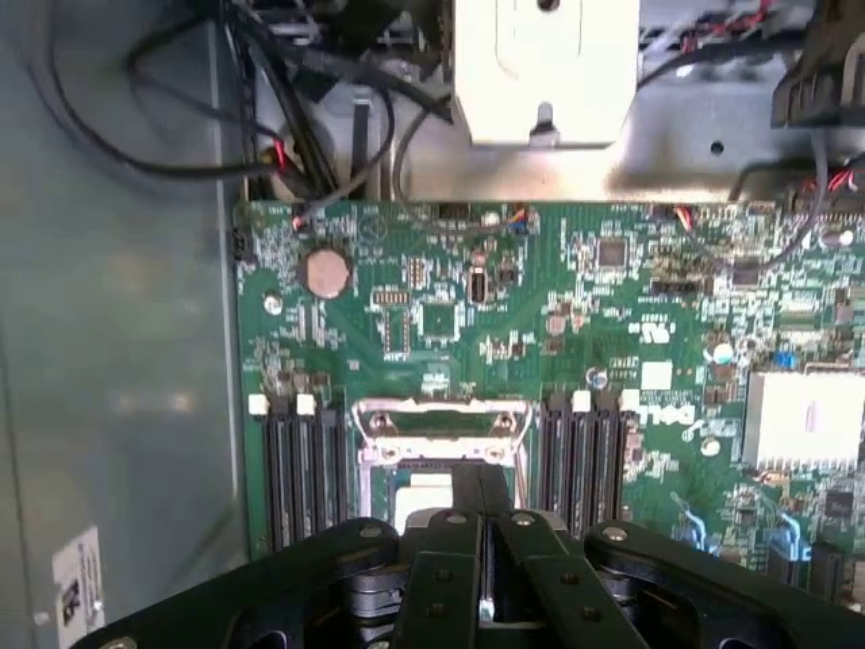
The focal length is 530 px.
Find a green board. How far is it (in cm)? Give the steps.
Location: (602, 300)
Edges: (242, 386), (748, 386)
Apparent span = 748 - 242 = 506 px
Real span ≈ 22.4 cm
Depth = focal length * real span / apparent span = 530 * 22.4 / 506 = 23.5 cm
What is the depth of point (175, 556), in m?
0.185
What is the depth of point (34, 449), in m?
0.121
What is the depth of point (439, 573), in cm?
8.7
